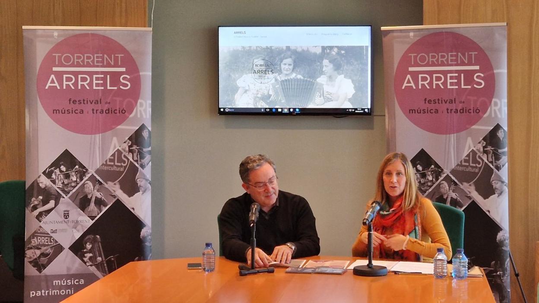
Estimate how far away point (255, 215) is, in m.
2.846
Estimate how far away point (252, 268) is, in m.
2.807
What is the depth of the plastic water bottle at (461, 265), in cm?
265.4
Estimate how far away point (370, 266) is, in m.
2.745
